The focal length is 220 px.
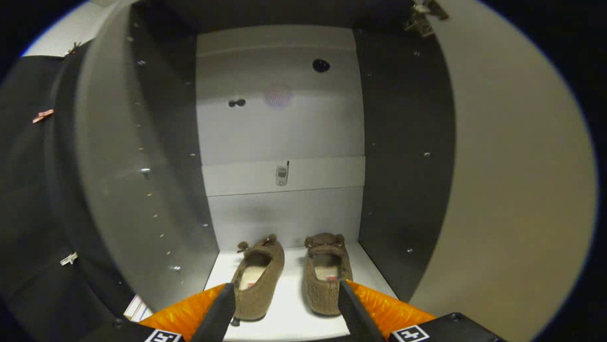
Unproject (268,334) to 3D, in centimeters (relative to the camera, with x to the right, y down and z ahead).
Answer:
(-4.3, 25.3, 21.2)

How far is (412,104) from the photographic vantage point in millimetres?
257

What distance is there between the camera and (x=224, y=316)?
0.095 metres

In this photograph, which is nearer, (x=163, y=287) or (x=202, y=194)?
(x=163, y=287)

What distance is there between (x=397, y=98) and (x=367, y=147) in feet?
0.487

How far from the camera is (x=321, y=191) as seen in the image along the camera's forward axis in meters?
0.443

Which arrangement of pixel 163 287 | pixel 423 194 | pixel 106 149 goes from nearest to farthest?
pixel 106 149, pixel 163 287, pixel 423 194

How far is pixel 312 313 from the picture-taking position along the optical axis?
257 millimetres

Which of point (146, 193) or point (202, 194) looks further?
point (202, 194)

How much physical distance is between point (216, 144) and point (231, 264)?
279 millimetres

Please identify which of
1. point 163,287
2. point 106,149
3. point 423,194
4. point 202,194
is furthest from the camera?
point 202,194

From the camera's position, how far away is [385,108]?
1.095 feet

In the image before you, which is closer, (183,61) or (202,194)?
(183,61)

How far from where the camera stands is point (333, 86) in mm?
402

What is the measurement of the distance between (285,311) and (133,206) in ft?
0.882

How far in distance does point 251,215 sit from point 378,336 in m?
0.397

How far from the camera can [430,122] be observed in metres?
0.225

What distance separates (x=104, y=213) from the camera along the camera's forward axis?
121 mm

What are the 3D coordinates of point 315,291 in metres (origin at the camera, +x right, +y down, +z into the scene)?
(0.020, 0.190, 0.257)

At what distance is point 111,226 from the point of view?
0.419ft

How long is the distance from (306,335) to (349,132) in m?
0.412

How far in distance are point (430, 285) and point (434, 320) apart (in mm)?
192

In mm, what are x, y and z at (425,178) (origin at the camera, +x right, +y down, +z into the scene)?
(155, 5, 244)
